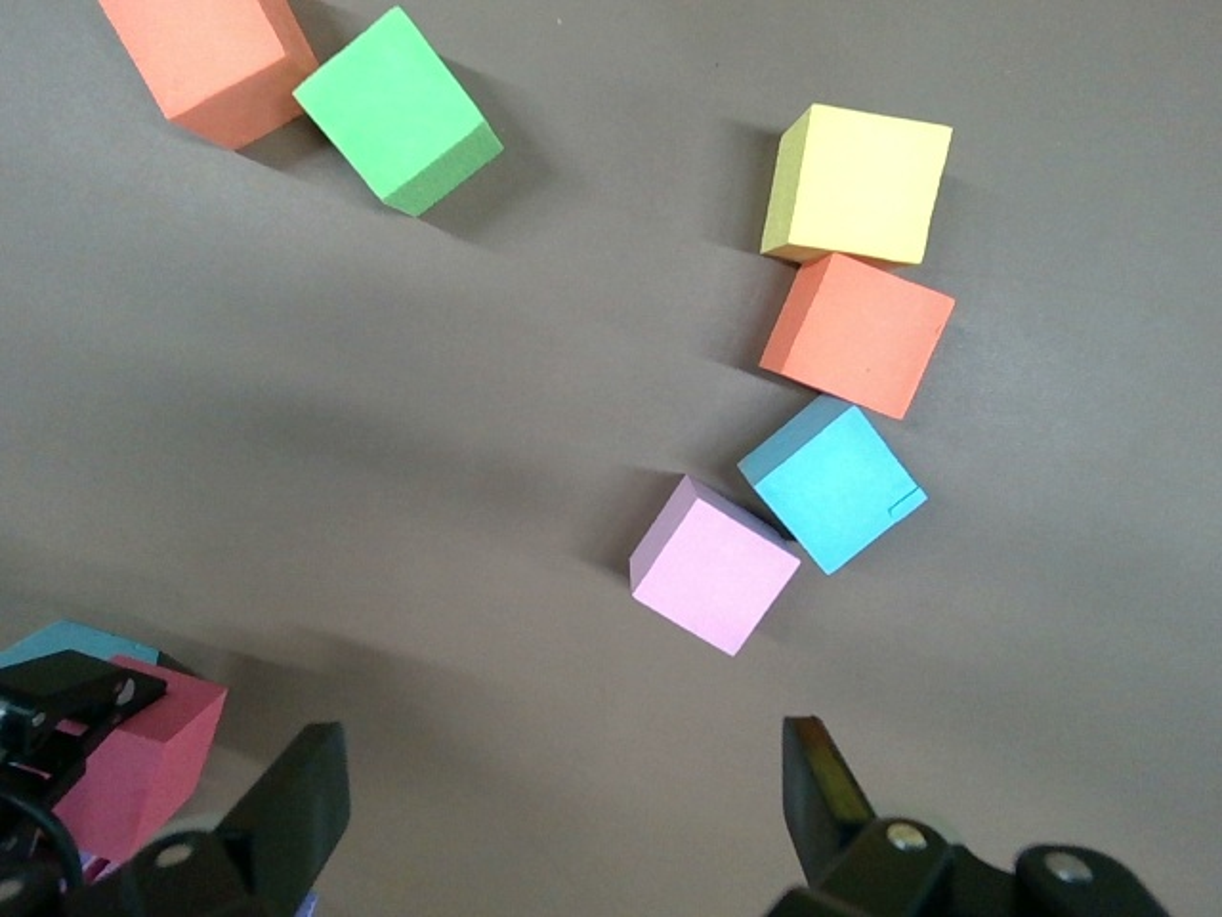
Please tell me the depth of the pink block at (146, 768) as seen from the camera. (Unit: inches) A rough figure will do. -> I'd say 14 inches.
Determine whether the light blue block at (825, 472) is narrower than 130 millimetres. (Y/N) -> Y
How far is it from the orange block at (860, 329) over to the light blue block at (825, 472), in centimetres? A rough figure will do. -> roughly 7 centimetres
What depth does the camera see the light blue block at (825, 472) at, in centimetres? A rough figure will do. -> Roughly 35 centimetres.
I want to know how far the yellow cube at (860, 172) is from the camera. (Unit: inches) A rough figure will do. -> About 13 inches from the camera.
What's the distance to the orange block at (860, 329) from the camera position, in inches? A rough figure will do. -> Around 13 inches.
